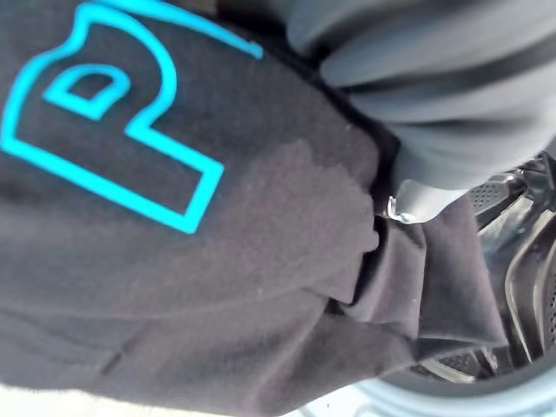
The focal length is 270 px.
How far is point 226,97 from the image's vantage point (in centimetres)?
6.8

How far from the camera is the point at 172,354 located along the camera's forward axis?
0.277 ft

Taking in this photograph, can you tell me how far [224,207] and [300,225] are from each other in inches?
0.86

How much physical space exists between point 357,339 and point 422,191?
0.072 m

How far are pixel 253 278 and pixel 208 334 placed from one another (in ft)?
0.093

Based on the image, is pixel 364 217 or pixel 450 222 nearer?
pixel 364 217

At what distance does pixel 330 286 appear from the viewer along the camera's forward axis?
0.095 metres

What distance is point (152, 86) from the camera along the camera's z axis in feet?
0.209

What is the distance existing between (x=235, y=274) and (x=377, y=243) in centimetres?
4.9

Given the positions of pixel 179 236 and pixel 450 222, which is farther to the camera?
pixel 450 222

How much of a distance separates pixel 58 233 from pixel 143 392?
0.055 metres

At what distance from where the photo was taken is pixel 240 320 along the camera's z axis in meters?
0.091

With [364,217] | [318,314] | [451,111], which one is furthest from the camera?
[318,314]

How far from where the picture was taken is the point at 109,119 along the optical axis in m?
0.061

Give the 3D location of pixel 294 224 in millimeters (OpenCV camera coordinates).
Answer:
(3, 0, 77)

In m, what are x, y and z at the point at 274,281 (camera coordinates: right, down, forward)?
(-0.003, 0.017, 0.078)

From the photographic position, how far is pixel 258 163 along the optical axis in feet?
0.231

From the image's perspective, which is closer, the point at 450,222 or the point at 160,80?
the point at 160,80

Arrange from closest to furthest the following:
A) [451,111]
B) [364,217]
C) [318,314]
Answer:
[451,111]
[364,217]
[318,314]

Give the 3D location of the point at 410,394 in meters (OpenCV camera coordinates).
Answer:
(0.119, 0.164, 0.260)

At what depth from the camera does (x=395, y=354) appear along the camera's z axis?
4.71 inches

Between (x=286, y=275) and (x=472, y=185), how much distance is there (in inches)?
2.12

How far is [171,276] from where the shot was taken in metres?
0.069
